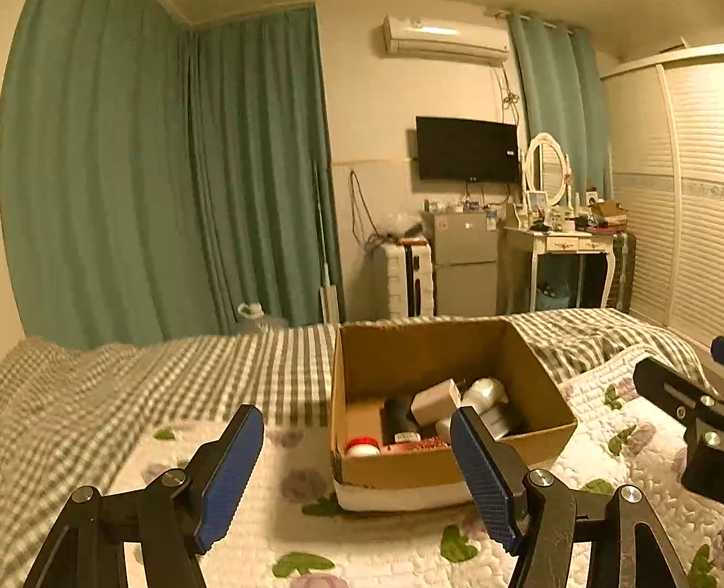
The spot at (305, 361) has a depth from the camera of 507 mm.
Between the spot at (129, 138) and the spot at (501, 282), the one that comes first in depth is the spot at (129, 138).
The camera depth at the spot at (81, 325) is 898 mm.
